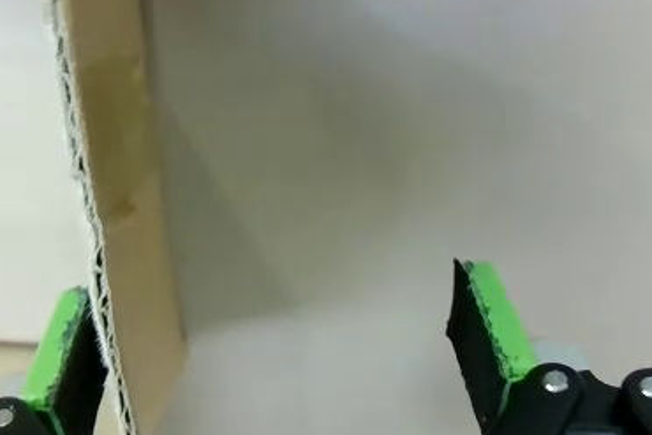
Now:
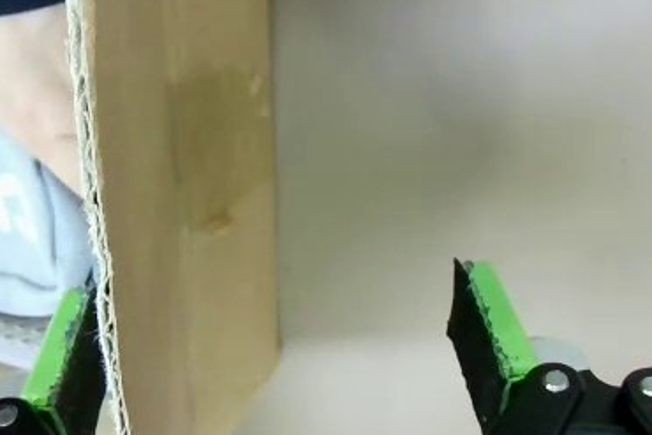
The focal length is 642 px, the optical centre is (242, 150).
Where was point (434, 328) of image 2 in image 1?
[335, 301]
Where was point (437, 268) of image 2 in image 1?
[331, 242]
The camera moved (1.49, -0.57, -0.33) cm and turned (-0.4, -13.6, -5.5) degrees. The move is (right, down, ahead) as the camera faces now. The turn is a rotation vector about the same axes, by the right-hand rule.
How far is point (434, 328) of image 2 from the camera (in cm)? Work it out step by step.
Same point in image 1: (335, 301)
Lens distortion: too large to triangulate
Estimated depth ≈ 26.2 cm
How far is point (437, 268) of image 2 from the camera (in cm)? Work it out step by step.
Same point in image 1: (331, 242)
Lens distortion: too large to triangulate
Estimated depth ≈ 25.8 cm
